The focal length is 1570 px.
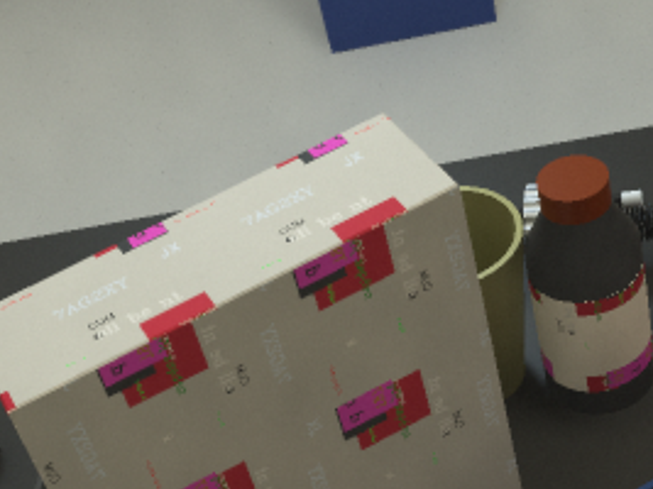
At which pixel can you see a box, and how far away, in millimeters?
(272, 424), 553 millimeters

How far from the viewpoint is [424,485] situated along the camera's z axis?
1.991ft

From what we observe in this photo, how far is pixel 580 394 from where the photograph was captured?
713 mm

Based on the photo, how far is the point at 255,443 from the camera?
0.554 m

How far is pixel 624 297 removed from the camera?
26.65 inches

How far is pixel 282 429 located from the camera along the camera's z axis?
556 mm

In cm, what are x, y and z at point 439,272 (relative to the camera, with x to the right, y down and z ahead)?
(3.9, 1.0, 55.1)

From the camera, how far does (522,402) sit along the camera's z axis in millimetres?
734

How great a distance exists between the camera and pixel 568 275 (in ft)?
2.187

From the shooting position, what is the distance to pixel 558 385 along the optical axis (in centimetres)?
71.9
